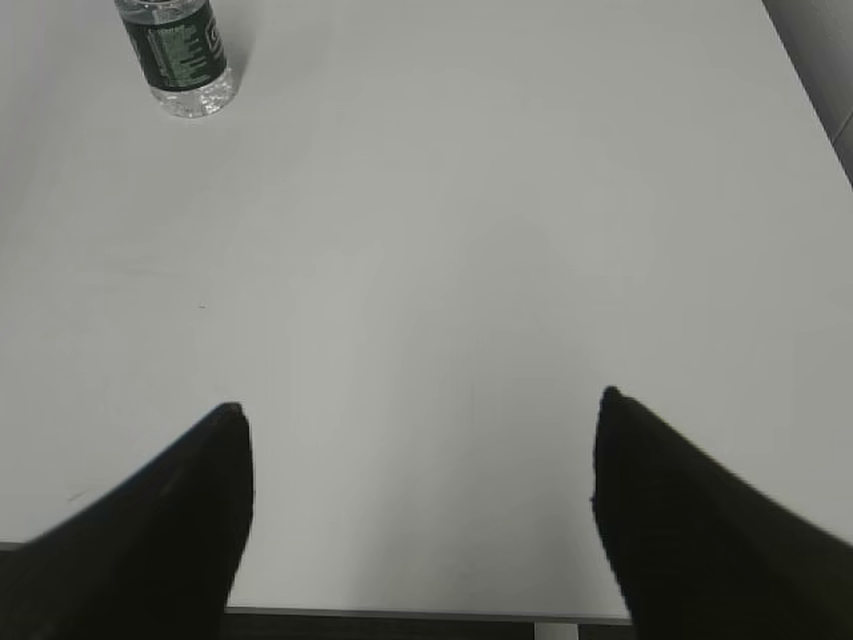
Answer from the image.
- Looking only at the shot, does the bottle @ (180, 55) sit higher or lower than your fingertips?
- The bottle @ (180, 55) is higher in the shot.
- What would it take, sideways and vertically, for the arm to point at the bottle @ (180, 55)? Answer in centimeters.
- Needs 15.7 centimeters to the left and 3.7 centimeters up to point at the bottle @ (180, 55).
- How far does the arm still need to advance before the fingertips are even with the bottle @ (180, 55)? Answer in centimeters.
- 38.0 centimeters in the pointing direction.
